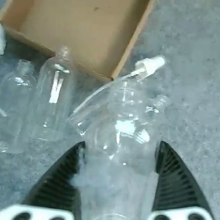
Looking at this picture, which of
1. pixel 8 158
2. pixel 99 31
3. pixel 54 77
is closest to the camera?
pixel 54 77

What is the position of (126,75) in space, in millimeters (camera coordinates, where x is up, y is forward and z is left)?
(49, 290, -24)

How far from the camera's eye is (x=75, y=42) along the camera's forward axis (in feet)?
0.94

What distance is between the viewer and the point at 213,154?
0.956ft

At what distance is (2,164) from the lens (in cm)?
26.7

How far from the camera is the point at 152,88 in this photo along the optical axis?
29.2 cm

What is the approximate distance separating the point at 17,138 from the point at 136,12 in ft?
0.77

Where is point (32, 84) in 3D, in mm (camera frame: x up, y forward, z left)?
(33, 279, 100)

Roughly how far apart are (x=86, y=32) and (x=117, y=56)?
5.3 centimetres

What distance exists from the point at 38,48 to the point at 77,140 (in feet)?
0.41

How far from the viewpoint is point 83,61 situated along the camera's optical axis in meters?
0.29

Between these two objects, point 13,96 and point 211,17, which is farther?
point 211,17

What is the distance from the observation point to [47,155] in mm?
273

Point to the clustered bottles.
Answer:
(122,128)

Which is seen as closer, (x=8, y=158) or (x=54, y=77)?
(x=54, y=77)

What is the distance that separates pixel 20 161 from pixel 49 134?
47 mm

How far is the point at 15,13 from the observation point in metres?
0.26

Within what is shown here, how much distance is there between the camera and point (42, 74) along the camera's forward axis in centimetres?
24.8
